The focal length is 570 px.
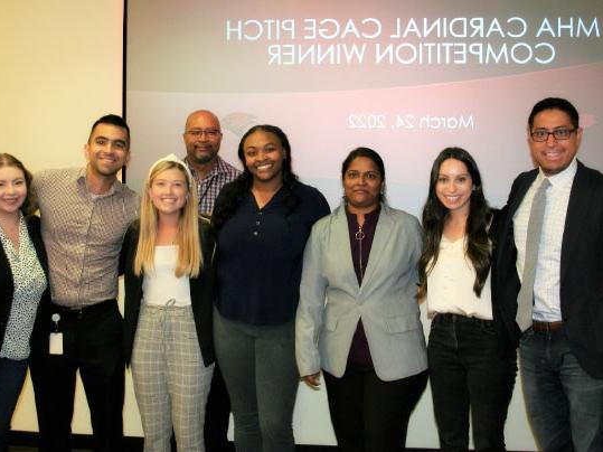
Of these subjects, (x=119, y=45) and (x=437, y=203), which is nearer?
(x=437, y=203)

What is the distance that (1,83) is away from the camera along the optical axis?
3888 millimetres

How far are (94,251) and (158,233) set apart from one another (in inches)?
12.6

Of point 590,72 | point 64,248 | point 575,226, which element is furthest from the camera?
point 590,72

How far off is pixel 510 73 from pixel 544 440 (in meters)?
2.24

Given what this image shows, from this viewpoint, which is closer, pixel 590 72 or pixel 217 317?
pixel 217 317

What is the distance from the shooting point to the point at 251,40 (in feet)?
12.2

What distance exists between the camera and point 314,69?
3681 millimetres

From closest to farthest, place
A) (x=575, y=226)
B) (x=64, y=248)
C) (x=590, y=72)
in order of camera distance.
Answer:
(x=575, y=226) → (x=64, y=248) → (x=590, y=72)

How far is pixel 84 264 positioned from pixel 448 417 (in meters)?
1.75

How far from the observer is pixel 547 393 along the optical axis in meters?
2.35

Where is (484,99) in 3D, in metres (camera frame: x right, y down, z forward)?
(1.16, -0.80, 3.61)

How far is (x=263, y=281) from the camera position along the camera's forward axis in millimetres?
2502

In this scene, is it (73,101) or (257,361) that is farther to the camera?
(73,101)

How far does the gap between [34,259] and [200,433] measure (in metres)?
1.10

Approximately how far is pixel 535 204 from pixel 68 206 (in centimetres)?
209

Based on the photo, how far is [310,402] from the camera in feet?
12.5

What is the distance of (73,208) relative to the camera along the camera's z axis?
2.67 m

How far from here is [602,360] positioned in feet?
7.16

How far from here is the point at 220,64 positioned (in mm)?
3726

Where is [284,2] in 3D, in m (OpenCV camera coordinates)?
(-0.11, -1.46, 3.70)

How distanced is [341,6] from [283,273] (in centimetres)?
200

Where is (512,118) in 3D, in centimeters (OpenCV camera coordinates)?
(133, -68, 360)
